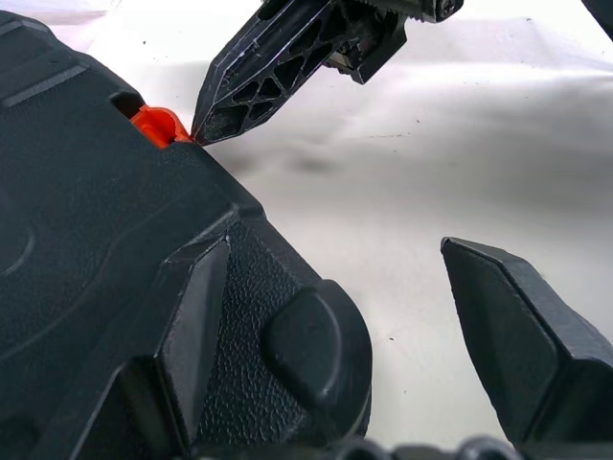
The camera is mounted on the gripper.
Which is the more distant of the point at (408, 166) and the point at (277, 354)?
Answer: the point at (408, 166)
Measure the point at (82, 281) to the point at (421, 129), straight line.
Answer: 17.3 cm
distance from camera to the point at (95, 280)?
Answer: 10.4 cm
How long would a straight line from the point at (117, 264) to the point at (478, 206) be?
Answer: 15.2 cm
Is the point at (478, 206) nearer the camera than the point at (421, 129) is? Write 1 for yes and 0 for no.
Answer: 1
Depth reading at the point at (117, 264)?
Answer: 10.6 cm
